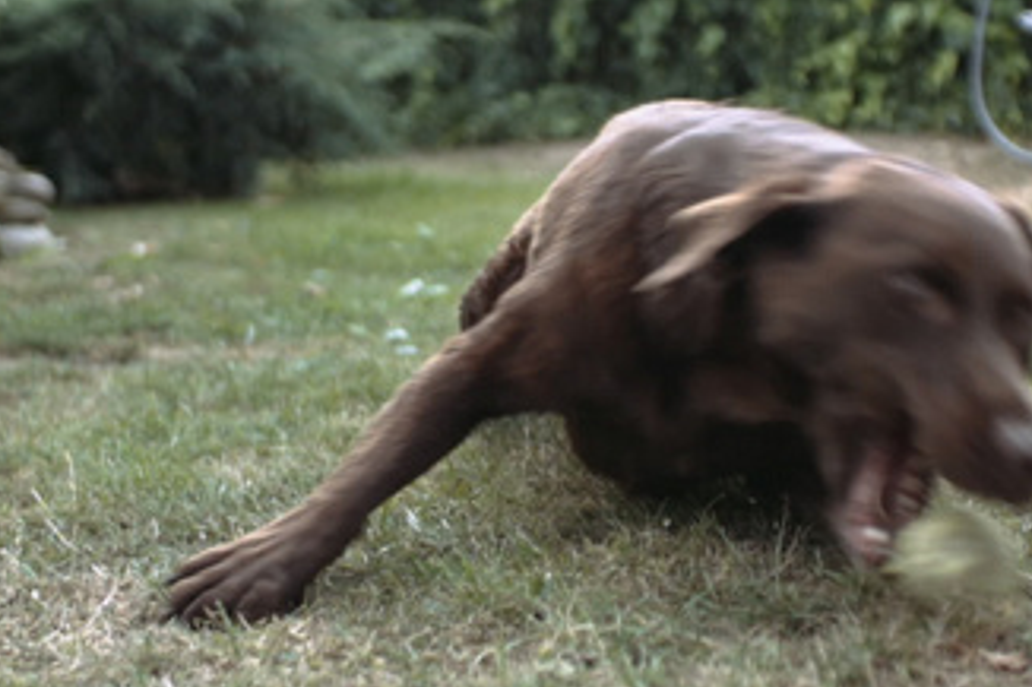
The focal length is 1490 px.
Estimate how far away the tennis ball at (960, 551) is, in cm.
193.0
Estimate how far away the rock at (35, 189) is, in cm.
664.3
